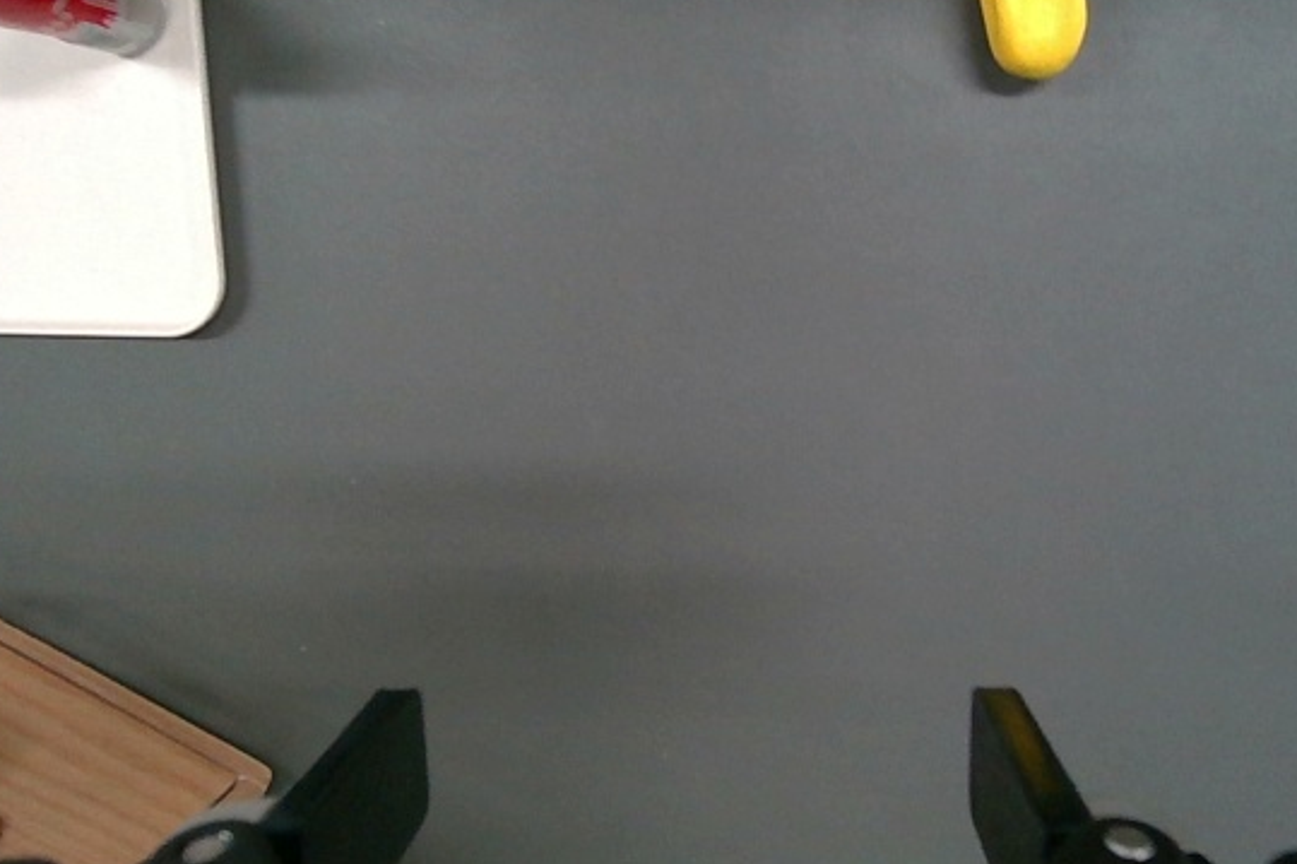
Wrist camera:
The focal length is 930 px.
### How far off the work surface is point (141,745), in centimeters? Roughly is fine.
4 cm

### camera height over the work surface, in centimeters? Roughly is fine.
50 cm

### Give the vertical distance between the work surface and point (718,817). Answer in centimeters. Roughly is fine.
0 cm

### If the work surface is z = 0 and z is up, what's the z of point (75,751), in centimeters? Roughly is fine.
6 cm

